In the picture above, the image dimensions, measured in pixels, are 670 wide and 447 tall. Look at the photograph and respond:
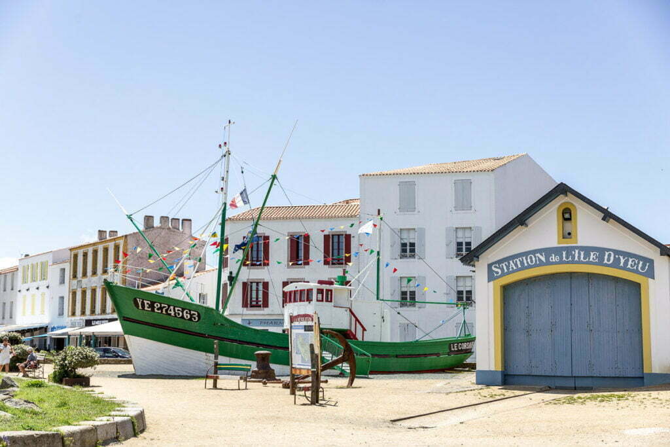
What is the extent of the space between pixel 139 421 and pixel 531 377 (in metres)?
12.0

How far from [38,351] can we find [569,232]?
1520 inches

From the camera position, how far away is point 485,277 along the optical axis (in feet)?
71.6

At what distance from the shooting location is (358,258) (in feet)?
148

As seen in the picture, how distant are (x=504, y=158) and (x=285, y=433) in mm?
36829

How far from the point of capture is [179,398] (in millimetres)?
18875

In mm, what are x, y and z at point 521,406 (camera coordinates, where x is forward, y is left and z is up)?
(16500, -3789, -3730)

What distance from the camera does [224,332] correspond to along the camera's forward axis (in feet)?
98.5

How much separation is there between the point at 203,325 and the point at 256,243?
18.5 metres

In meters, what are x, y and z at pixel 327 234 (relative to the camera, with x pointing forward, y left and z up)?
(46.97, 0.44, -0.64)

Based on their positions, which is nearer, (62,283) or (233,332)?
(233,332)

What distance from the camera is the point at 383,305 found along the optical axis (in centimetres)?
3697

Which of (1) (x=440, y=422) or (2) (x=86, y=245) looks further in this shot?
(2) (x=86, y=245)

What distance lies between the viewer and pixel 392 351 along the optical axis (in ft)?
103

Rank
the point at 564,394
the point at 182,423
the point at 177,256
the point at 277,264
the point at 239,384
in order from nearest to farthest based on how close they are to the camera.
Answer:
the point at 182,423 → the point at 564,394 → the point at 239,384 → the point at 277,264 → the point at 177,256

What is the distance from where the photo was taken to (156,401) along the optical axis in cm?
1781

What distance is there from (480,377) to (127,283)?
127 feet

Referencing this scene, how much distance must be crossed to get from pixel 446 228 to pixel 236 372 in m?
18.0

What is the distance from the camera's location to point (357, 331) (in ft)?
113

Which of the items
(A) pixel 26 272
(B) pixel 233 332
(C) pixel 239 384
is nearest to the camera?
(C) pixel 239 384

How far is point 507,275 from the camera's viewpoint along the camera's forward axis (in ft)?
70.3

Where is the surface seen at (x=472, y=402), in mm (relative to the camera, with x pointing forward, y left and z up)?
(17672, -3003, -3895)

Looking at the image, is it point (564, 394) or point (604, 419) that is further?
point (564, 394)
